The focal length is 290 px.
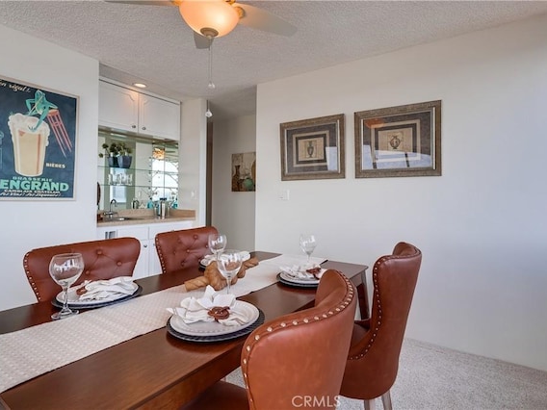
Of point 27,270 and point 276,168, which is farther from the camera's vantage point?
point 276,168

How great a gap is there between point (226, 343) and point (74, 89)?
2777 mm

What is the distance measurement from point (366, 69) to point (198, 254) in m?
2.13

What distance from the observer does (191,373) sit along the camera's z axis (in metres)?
0.70

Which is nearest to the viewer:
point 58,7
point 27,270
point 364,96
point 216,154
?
point 27,270

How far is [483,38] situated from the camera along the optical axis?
6.91 feet

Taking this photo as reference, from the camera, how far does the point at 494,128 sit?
2063 mm

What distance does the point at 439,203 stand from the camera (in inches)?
89.2

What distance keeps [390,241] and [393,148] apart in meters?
0.79

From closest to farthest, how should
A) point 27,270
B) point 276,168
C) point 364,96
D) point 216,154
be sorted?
point 27,270 → point 364,96 → point 276,168 → point 216,154

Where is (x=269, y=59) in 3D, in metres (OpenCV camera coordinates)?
(-0.04, -1.31, 2.62)

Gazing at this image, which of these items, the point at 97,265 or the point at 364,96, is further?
the point at 364,96

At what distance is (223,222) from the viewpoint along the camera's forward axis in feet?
15.5

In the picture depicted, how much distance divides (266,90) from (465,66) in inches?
73.0

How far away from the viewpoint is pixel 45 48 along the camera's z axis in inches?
95.7

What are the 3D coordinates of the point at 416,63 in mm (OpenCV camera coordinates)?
(1175, -1165, 2357)

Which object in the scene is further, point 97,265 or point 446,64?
point 446,64

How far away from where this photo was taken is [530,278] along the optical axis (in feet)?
6.43

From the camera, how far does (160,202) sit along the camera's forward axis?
3.93 m

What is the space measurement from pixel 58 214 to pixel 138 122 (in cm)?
139

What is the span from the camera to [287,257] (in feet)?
6.59

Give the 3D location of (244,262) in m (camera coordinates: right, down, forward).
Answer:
(-0.16, 0.32, 1.64)

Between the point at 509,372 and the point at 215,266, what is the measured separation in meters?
2.11
